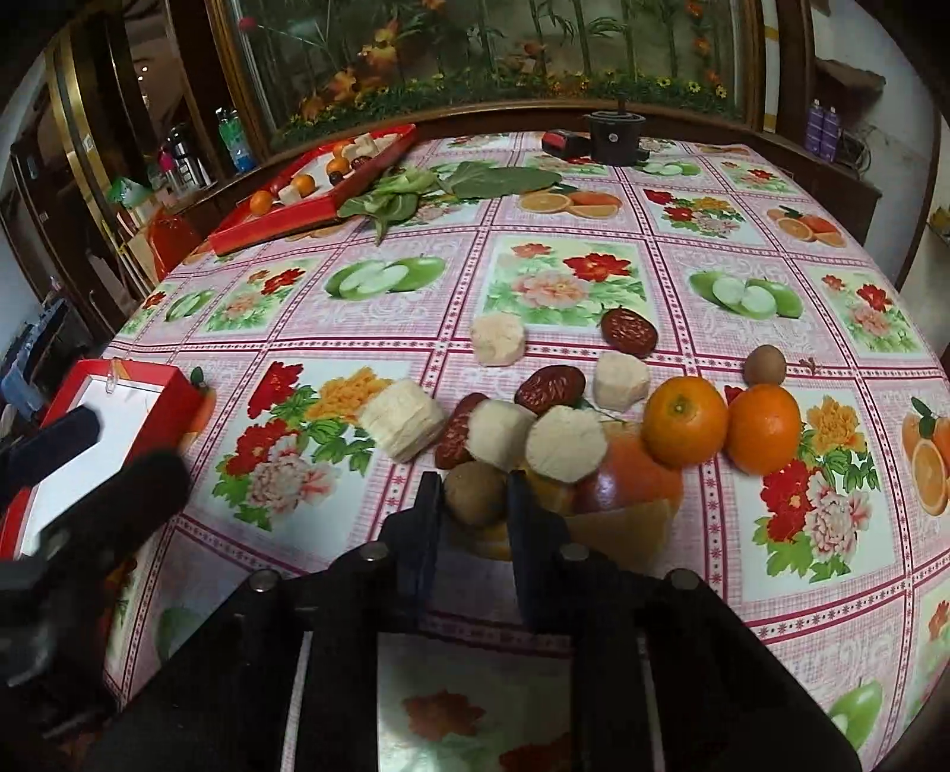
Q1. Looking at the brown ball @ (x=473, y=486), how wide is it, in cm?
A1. Approx. 1.7cm

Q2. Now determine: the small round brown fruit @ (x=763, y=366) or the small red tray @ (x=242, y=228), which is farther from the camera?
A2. The small red tray

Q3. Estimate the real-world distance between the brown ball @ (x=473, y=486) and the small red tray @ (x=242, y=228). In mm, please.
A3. Approx. 335mm

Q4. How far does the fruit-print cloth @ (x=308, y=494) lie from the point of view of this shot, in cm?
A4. Approx. 12.0cm

